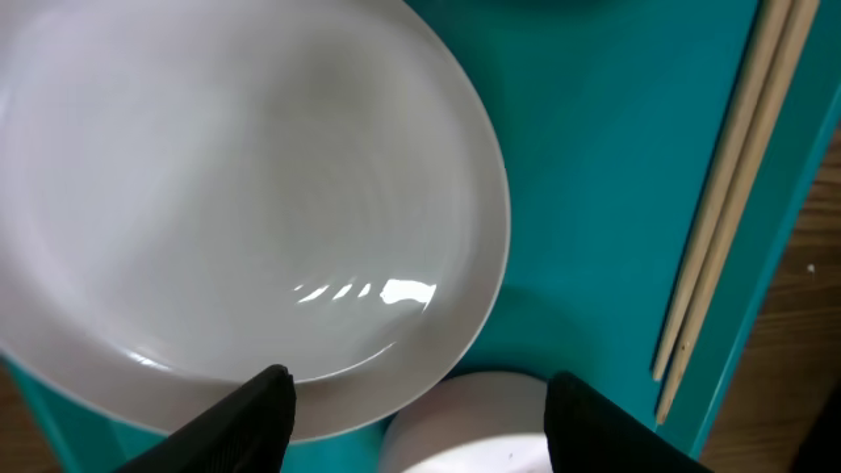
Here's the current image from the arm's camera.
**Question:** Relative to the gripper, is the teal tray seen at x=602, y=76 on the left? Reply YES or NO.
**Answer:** NO.

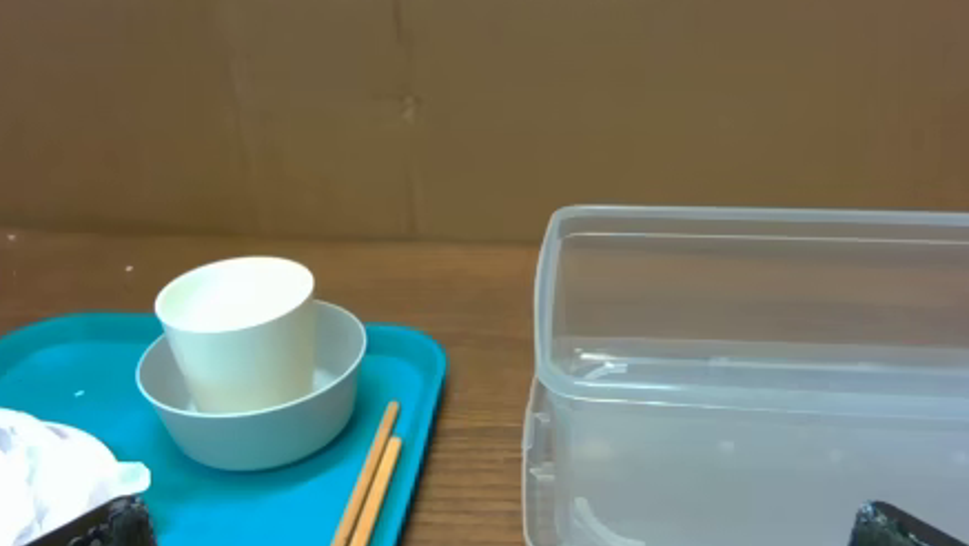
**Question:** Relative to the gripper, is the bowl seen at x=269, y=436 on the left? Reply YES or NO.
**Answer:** YES.

